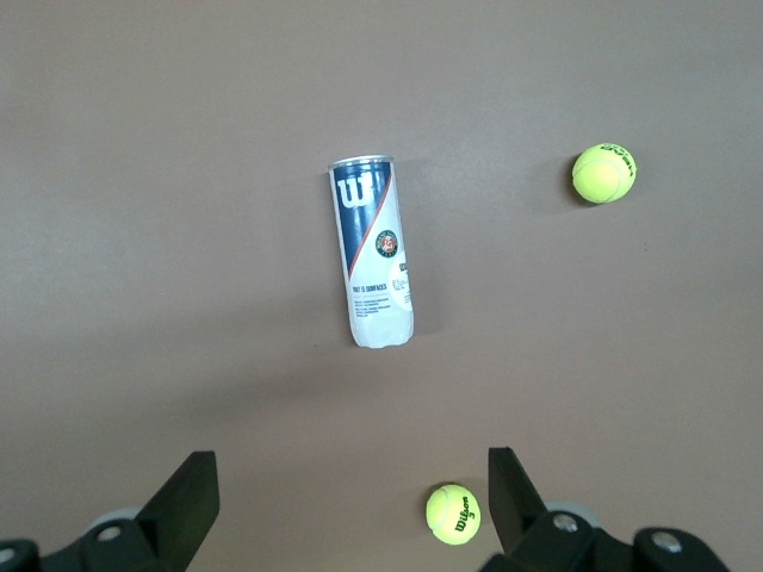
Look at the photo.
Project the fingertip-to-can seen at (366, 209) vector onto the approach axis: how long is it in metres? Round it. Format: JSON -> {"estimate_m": 0.35}
